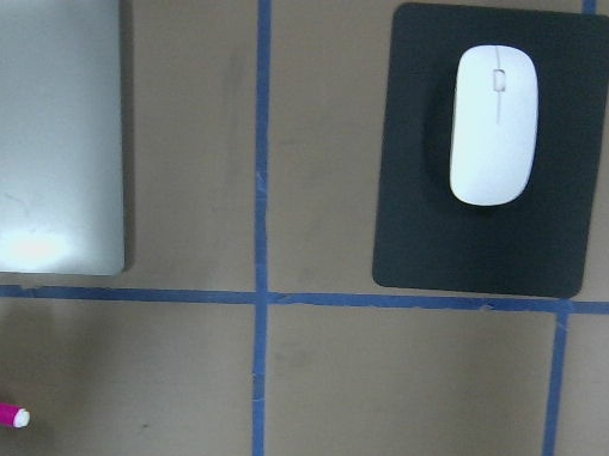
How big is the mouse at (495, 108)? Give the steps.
Real size ≈ 11.3 cm
Edges: (488, 206), (500, 45)
Size in the image = sqrt((500 - 488)^2 + (206 - 45)^2) = 161 px
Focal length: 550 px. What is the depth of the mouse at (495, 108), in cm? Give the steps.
Distance from the camera = focal length * real size / size in the image = 550 * 11.3 / 161 = 38.6 cm
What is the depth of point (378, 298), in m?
0.437
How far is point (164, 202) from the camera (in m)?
0.427
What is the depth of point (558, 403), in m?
0.449
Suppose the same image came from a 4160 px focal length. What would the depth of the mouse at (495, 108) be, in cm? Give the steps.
Distance from the camera = focal length * real size / size in the image = 4160 * 11.3 / 161 = 292.0 cm
